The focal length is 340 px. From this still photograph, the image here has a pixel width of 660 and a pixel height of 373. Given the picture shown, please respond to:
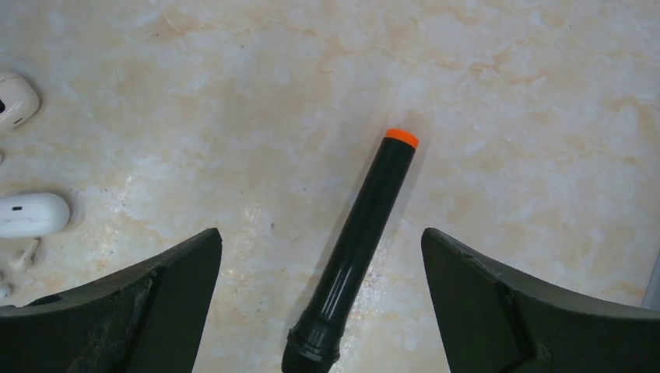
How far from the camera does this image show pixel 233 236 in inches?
12.92

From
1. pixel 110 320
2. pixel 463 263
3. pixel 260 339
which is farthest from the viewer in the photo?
pixel 260 339

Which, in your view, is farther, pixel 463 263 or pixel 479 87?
pixel 479 87

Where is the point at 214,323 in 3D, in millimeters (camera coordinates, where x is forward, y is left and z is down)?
(325, 113, 131)

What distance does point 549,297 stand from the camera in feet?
0.249

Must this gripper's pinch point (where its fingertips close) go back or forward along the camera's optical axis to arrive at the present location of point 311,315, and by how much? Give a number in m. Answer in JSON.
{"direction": "forward", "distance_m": 0.142}

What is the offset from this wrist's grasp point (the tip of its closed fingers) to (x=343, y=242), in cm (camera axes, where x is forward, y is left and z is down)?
(15.5, -1.6, 2.8)

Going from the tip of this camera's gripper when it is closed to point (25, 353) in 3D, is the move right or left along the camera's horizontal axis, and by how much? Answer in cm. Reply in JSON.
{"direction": "left", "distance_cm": 4.5}

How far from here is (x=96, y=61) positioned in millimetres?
329

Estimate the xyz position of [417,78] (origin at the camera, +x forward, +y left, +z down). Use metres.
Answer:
(0.339, -0.088, -0.111)

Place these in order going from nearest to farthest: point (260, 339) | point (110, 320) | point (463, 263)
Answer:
point (110, 320)
point (463, 263)
point (260, 339)

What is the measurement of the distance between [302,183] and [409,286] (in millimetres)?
147

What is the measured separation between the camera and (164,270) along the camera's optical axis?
96 mm

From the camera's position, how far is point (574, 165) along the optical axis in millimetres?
342

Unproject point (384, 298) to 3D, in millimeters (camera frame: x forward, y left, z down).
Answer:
(331, -53, 108)

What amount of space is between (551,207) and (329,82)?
0.258 metres

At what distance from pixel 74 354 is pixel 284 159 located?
0.277m

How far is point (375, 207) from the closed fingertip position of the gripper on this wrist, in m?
0.160

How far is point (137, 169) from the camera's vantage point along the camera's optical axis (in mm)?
327

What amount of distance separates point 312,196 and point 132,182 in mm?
176

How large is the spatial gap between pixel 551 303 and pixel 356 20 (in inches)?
13.08

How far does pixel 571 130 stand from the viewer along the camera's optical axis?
0.343 metres

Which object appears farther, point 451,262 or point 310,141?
point 310,141

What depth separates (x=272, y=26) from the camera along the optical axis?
1.102 ft

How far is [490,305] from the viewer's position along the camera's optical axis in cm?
8.8

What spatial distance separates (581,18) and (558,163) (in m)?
0.155
